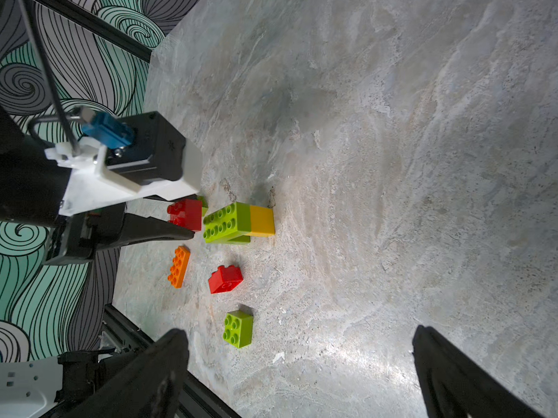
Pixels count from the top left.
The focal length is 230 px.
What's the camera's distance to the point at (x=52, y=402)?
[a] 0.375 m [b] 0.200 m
a
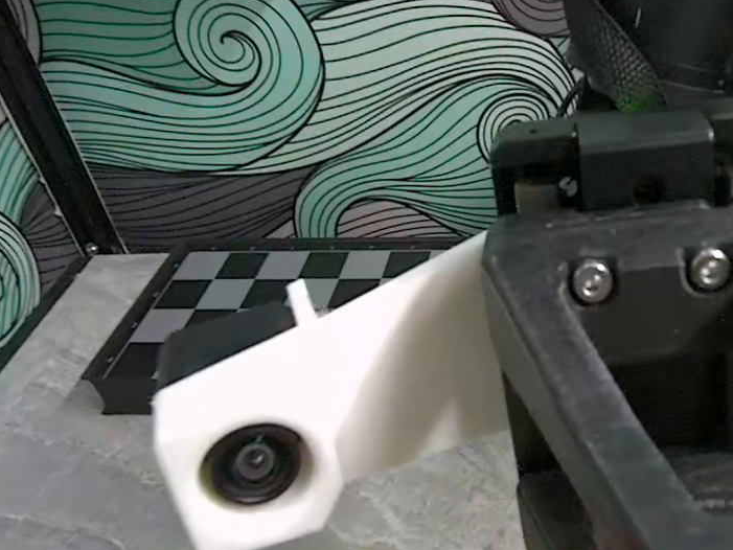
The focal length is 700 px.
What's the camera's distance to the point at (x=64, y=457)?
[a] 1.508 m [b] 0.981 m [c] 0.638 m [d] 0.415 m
c
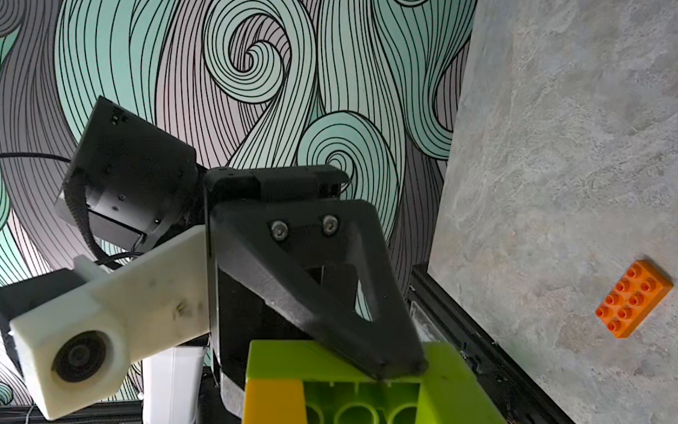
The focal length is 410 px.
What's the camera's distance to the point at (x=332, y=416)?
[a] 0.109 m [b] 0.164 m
a
